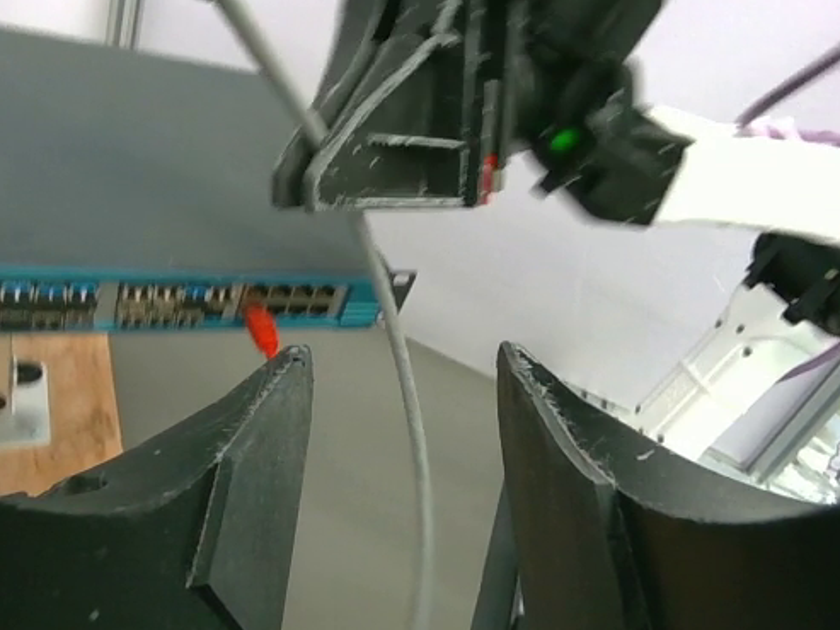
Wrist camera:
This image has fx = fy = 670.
Question: How far is the red plug at (x=258, y=327) displaced sideways from the gripper fingers?
Answer: Left: 8 centimeters.

Question: How far away along the pointing direction is the red plug at (x=258, y=327) from the gripper fingertips?
Answer: About 13 centimeters.

Question: Distance, please: fingertips to the switch ports at (x=295, y=298).
Answer: About 25 centimeters.

